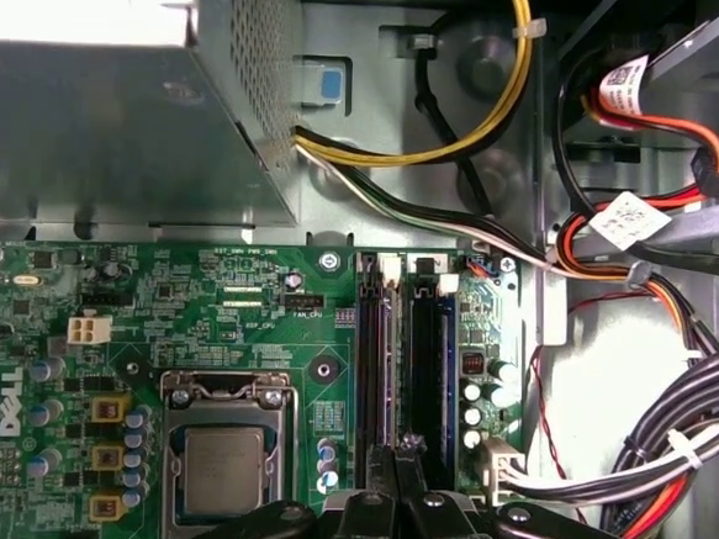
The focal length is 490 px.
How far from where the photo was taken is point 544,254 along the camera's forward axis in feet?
0.633

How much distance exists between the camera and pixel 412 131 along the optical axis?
215 mm

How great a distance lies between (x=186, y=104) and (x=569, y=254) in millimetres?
151

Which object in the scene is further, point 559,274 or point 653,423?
point 559,274

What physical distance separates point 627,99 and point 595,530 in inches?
4.84

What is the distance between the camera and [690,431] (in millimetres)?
150

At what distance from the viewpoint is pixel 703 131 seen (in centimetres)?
13.2

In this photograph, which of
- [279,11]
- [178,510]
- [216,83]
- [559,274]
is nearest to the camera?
[216,83]

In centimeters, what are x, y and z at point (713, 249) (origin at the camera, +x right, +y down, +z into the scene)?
(10.3, -0.6, 14.0)

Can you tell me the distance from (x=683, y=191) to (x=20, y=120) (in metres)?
0.168

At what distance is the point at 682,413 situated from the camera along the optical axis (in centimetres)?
15.1

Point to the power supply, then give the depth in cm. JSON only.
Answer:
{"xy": [94, 119], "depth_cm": 8.2}

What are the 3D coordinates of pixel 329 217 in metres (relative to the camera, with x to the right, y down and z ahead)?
(-0.013, -0.022, 0.210)

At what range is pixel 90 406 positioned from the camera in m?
0.191

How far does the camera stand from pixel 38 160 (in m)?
0.108

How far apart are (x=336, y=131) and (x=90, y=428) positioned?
15.7 cm

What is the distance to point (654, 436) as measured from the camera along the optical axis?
154mm

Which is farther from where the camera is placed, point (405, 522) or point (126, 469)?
point (126, 469)
